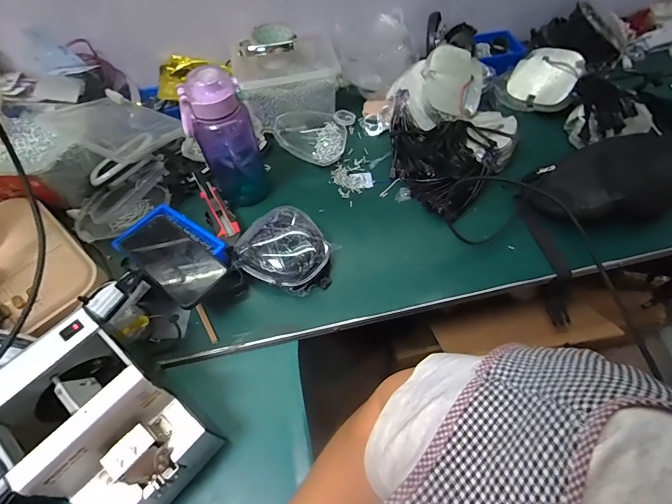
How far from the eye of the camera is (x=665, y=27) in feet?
2.84

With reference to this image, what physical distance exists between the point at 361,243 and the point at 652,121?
1.996ft

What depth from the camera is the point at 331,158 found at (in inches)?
28.01

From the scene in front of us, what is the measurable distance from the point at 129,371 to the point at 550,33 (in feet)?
3.39

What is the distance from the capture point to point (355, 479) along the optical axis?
34.2 cm

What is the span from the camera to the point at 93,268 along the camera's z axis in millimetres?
575

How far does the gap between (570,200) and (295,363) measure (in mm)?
496

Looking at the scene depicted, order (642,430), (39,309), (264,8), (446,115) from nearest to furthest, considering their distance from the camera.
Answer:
(642,430), (39,309), (446,115), (264,8)

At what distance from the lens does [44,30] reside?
70.6 centimetres

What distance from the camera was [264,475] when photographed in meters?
0.44

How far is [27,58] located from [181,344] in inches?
25.40

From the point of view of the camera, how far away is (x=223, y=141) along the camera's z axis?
1.939 ft

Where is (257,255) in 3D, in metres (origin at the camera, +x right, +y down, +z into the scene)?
(-0.114, 0.004, 0.554)

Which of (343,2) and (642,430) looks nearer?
(642,430)

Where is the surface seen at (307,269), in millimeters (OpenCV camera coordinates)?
(-41, 25, 546)

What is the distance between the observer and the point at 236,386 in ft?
1.61

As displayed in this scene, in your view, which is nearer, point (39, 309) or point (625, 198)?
point (39, 309)

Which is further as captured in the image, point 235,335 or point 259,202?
point 259,202

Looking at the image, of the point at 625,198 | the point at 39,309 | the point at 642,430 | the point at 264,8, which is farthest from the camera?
the point at 264,8

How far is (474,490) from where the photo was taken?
0.677ft

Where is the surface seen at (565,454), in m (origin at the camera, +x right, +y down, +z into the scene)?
(0.114, 0.100, 0.183)

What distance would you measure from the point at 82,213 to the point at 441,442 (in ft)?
2.27

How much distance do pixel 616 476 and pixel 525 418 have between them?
0.05 meters
